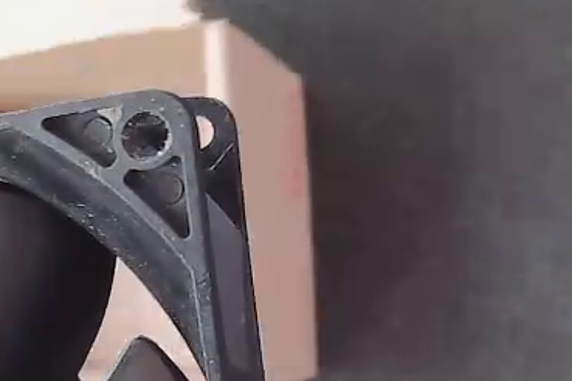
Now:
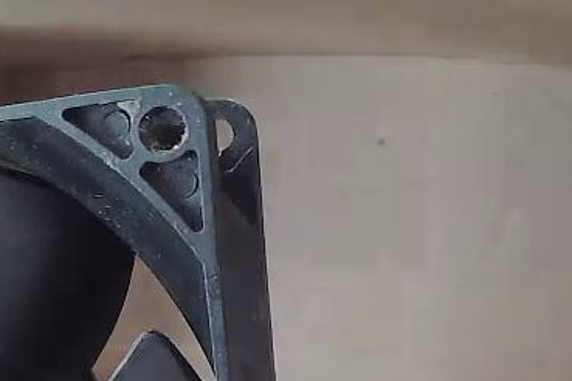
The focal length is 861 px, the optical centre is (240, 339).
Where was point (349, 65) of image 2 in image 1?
hidden
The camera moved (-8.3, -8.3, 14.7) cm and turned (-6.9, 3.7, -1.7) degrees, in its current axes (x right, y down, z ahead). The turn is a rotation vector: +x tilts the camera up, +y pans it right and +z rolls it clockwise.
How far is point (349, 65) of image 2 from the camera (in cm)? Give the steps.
Match in image 1: hidden, so can't triangulate
Estimated depth ≈ 20.5 cm
